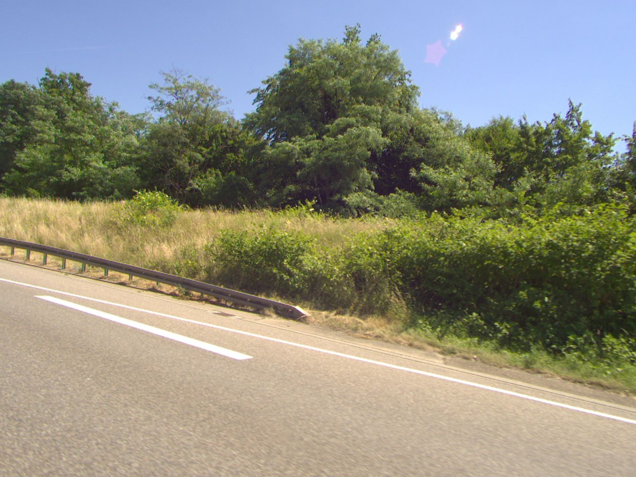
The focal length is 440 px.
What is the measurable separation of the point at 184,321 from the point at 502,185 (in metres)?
23.8

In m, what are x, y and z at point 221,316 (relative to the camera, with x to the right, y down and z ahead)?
(-2.24, 1.75, 10.20)

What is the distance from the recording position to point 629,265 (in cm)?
897

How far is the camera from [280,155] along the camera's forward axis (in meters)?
24.7

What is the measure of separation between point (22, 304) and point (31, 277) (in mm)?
5671

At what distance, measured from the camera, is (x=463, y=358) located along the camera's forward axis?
836 centimetres

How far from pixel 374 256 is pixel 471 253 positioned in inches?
93.7

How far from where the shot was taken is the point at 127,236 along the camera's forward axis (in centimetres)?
1913

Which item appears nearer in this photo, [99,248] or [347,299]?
[347,299]

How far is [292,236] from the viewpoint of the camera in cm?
1341

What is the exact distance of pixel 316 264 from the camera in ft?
43.3

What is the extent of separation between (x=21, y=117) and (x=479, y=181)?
164 ft

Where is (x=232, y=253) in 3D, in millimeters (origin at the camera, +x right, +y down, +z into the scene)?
(-2714, 467, 13987)

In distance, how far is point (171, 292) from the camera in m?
13.0

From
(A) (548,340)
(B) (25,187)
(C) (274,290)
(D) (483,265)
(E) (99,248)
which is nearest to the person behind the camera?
(A) (548,340)

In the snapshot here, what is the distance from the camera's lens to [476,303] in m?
10.5

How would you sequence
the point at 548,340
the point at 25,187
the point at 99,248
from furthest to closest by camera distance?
the point at 25,187
the point at 99,248
the point at 548,340

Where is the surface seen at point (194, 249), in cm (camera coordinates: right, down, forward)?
(-449, 41, 1614)

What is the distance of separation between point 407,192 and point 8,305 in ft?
72.4

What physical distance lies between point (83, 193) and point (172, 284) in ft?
93.7

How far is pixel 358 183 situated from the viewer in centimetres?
2631

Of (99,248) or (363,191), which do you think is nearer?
(99,248)

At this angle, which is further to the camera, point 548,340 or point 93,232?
point 93,232
